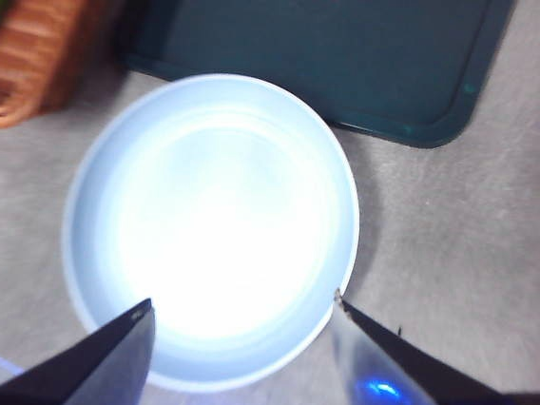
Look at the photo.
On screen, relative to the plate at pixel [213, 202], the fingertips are lower.
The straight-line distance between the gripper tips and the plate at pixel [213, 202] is 18 cm.
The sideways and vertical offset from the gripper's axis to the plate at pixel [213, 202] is 2 cm to the left and 2 cm down.
